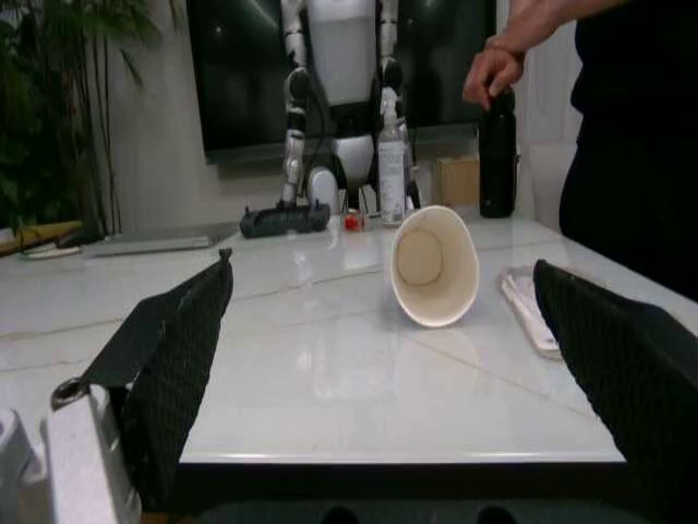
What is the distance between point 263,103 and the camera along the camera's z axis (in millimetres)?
2431

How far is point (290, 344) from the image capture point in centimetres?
35.8

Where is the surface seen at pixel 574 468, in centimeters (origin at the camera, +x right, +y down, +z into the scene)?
(13.7, 9.2, 20.5)

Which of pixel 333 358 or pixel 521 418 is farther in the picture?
pixel 333 358

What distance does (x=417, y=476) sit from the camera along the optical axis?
0.716ft

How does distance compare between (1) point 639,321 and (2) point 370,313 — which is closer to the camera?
(1) point 639,321

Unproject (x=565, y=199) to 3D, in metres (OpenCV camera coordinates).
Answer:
(0.482, -0.101, 0.754)

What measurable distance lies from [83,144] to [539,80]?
2.873m

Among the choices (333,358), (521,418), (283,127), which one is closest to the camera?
(521,418)

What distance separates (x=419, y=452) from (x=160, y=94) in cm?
293.3

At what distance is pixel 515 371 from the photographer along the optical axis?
0.278 m

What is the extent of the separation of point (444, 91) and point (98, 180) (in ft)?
8.187

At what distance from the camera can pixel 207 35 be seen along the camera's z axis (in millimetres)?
2372

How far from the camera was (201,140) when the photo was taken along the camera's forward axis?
8.647 feet

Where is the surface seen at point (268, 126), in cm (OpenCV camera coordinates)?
(-51.4, -70.6, 245.5)

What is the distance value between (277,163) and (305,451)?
246.7 cm

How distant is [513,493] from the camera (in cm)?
21.2

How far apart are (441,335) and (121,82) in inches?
119.61

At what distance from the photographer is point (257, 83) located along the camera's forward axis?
94.81 inches

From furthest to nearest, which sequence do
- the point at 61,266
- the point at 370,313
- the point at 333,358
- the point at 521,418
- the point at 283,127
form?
1. the point at 283,127
2. the point at 61,266
3. the point at 370,313
4. the point at 333,358
5. the point at 521,418

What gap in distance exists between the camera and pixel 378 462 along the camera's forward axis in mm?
217

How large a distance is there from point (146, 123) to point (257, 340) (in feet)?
9.177

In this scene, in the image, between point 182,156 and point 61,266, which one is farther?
point 182,156
